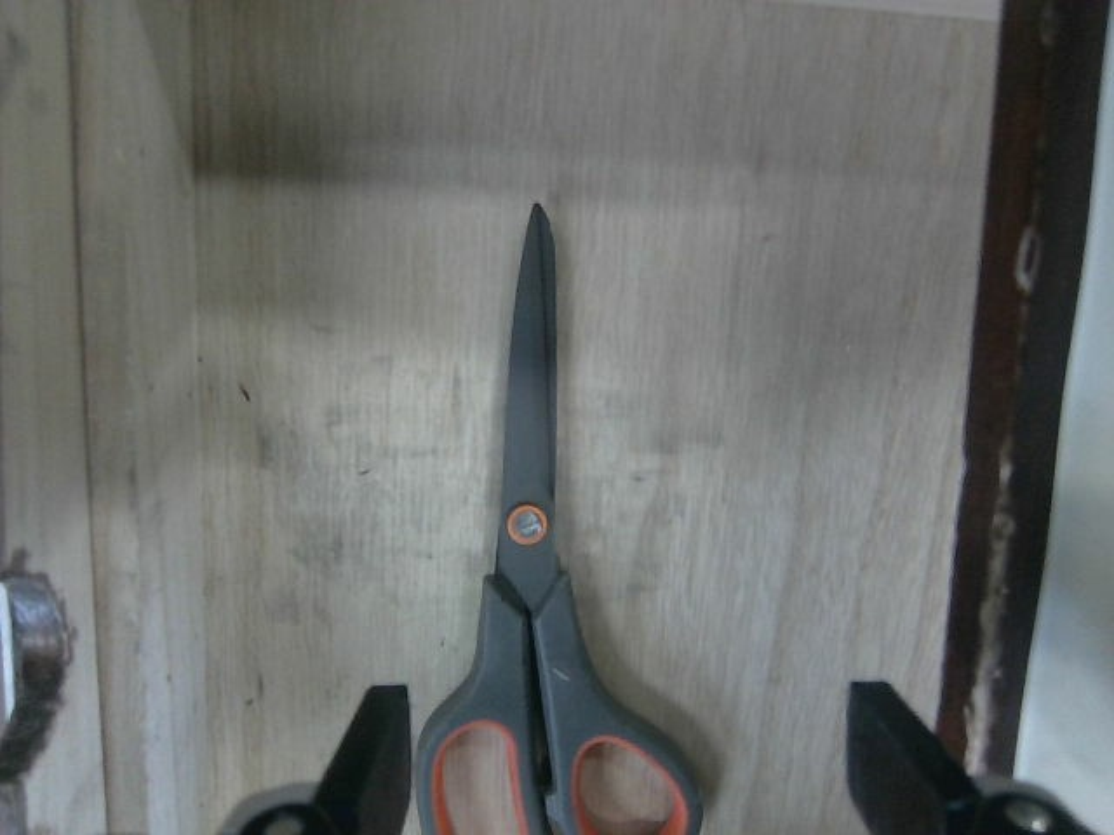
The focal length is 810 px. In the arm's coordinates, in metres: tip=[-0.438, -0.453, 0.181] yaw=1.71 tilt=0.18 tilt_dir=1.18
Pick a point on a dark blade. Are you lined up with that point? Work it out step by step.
Dark blade: pixel (528, 566)
Where the gripper would land: (575, 593)
Offset right in the image ≈ -0.012 m
Offset up in the image ≈ 0.008 m
Image right, in the arm's axes = (cos(yaw), sin(yaw)) = (cos(1.71), sin(1.71)) = (-0.139, 0.990)
Image up, in the arm's axes = (-sin(yaw), cos(yaw)) = (-0.990, -0.139)
Move = offset right * image right + offset up * image up = -0.012 * (-0.139, 0.990) + 0.008 * (-0.990, -0.139) = (-0.006, -0.013) m
Goal = tip + move = (-0.438, -0.453) + (-0.006, -0.013) = (-0.444, -0.466) m
Distance to move = sqrt((-0.006)^2 + (-0.013)^2) = 0.014 m
Lined up (within 0.02 m)? 0.014 < 0.02, so yes
